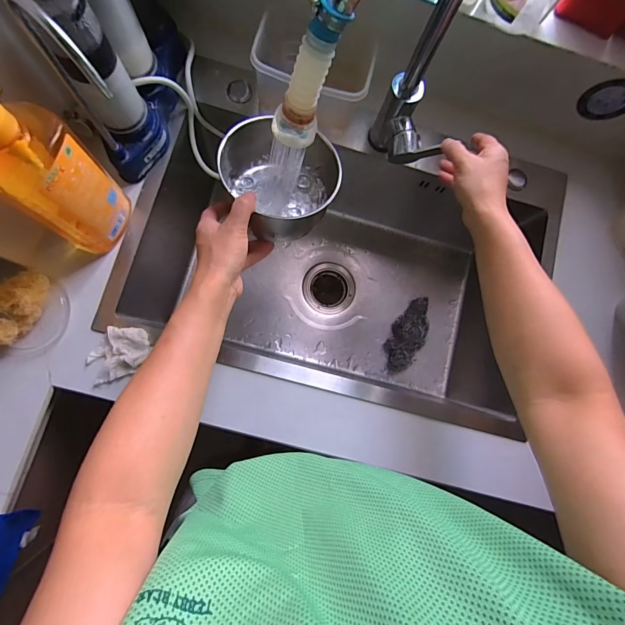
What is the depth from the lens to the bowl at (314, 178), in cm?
44.8
